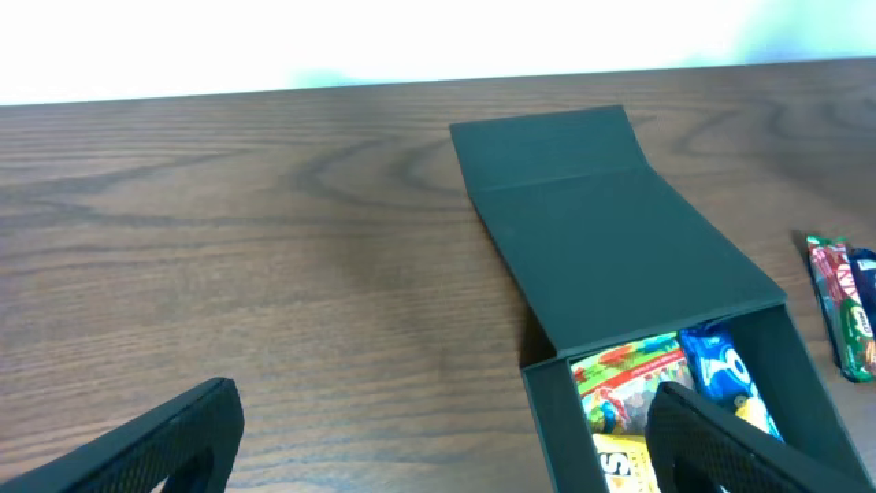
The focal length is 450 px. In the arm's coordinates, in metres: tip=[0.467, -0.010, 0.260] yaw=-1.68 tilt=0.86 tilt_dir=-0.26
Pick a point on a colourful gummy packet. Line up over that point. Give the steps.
Colourful gummy packet: pixel (622, 374)
Going straight down, the gripper lands at: (380, 422)
Error right in the picture ≈ 0.186 m
Error up in the picture ≈ 0.036 m
Picture right, in the arm's axes = (cos(yaw), sin(yaw)) = (cos(-1.68), sin(-1.68)) = (-0.109, -0.994)
Picture up, in the arm's axes = (-sin(yaw), cos(yaw)) = (0.994, -0.109)
Move = error right × picture right + error up × picture up = 0.186 × (-0.109, -0.994) + 0.036 × (0.994, -0.109) = (0.016, -0.189) m
Goal = tip + move = (0.467, -0.010) + (0.016, -0.189) = (0.483, -0.199) m
Distance to move = √(0.016² + (-0.189)²) = 0.190 m
Already lined up (within 0.02 m)? 0.190 ≥ 0.02, so no
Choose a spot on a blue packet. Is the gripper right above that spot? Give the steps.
Blue packet: pixel (722, 377)
Going straight down, the gripper lands at: (380, 422)
Error right in the picture ≈ 0.268 m
Error up in the picture ≈ 0.034 m
Picture right, in the arm's axes = (cos(yaw), sin(yaw)) = (cos(-1.68), sin(-1.68)) = (-0.109, -0.994)
Picture up, in the arm's axes = (-sin(yaw), cos(yaw)) = (0.994, -0.109)
Move = error right × picture right + error up × picture up = 0.268 × (-0.109, -0.994) + 0.034 × (0.994, -0.109) = (0.005, -0.270) m
Goal = tip + move = (0.467, -0.010) + (0.005, -0.270) = (0.472, -0.280) m
Distance to move = √(0.005² + (-0.270)²) = 0.270 m
Lined up (within 0.02 m)? 0.270 ≥ 0.02, so no
